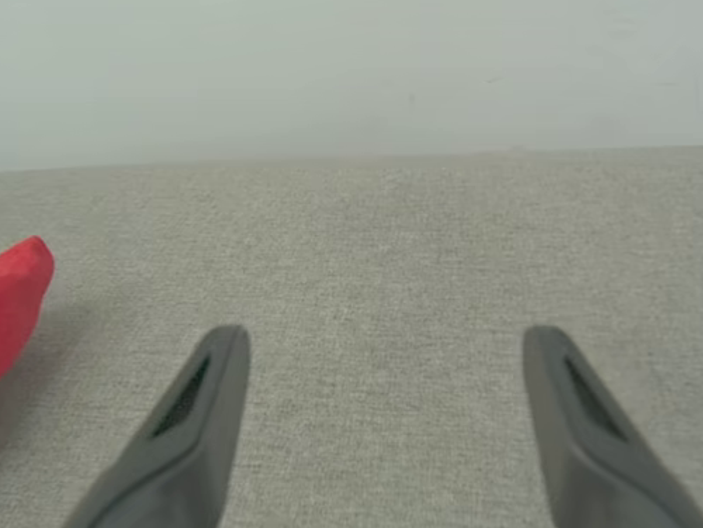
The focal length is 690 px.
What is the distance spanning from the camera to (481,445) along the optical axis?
0.238m

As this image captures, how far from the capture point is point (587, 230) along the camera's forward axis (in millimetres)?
339

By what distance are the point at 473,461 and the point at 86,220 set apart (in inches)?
11.16

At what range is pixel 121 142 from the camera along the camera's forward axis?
0.678m

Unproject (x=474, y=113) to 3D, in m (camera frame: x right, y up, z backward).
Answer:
(0.108, 0.132, -0.603)

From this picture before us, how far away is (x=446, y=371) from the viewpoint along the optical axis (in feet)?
0.883

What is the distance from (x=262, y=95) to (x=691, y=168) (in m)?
0.375

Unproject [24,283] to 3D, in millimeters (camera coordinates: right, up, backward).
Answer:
(-131, -8, -279)

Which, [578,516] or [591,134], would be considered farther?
[591,134]

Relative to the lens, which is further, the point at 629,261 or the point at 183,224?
the point at 183,224

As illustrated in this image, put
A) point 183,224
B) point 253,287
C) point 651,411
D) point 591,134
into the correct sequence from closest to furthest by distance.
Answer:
point 651,411 → point 253,287 → point 183,224 → point 591,134

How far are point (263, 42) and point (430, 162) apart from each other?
23.8 cm

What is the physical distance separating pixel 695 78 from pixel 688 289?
0.335 m

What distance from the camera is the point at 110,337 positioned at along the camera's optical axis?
12.36 inches

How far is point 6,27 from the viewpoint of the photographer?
0.629 meters

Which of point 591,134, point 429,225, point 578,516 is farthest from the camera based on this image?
point 591,134

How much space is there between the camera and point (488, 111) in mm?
601

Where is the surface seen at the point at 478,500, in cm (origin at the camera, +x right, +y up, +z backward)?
(4.2, -7.8, -22.2)

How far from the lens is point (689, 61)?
1.798 feet

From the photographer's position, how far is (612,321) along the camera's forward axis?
28.1 centimetres

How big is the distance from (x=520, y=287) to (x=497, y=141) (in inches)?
13.22

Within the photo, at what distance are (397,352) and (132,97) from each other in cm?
46.9

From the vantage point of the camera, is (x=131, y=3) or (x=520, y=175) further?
(x=131, y=3)
